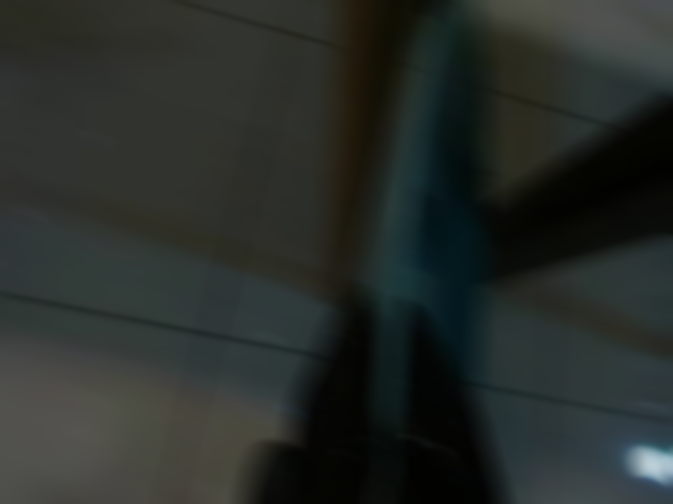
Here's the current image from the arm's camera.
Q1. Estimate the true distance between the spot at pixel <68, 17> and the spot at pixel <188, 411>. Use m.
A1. 0.820

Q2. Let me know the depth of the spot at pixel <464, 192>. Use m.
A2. 0.179

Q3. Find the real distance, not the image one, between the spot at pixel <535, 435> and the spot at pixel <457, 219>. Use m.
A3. 0.689

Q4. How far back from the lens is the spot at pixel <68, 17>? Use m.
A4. 0.852

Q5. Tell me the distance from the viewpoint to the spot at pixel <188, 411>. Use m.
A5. 0.625

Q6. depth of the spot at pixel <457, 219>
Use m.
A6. 0.178

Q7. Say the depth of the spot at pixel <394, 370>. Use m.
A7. 0.074

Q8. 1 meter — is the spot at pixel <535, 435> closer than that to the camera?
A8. yes

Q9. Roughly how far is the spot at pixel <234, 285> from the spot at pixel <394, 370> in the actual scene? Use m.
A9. 0.630

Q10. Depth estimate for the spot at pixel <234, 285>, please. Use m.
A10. 0.677

